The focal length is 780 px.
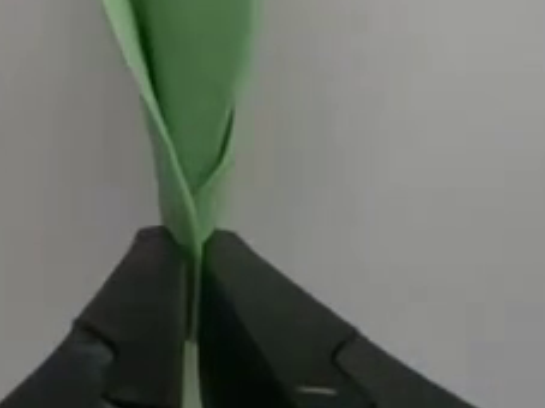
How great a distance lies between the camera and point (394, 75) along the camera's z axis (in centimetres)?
13.9

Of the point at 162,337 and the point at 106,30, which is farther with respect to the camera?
the point at 106,30

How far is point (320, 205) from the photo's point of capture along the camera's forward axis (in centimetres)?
14.4

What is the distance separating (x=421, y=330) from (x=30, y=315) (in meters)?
0.072

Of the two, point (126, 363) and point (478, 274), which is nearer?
point (126, 363)

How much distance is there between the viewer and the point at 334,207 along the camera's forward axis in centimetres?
14.4

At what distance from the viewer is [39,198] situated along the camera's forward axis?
142 millimetres

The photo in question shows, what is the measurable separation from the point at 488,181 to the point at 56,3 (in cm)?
8.2

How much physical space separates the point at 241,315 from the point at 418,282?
71 mm

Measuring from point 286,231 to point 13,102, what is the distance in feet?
0.183

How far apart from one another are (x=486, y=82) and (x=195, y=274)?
70 mm

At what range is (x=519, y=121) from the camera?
0.139 m

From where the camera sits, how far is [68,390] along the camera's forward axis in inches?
2.42

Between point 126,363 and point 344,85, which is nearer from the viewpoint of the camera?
point 126,363

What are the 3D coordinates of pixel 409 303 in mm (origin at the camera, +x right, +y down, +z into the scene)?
(23, 17, 147)

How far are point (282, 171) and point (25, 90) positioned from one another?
0.049 metres

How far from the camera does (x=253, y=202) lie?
0.472 ft

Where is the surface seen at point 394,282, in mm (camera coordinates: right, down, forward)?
(21, 13, 146)

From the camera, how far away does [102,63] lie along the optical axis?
0.137 metres

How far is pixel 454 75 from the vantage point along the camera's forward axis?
0.139m

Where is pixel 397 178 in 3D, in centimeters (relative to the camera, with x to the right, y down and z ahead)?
(2.1, -0.5, 14.2)
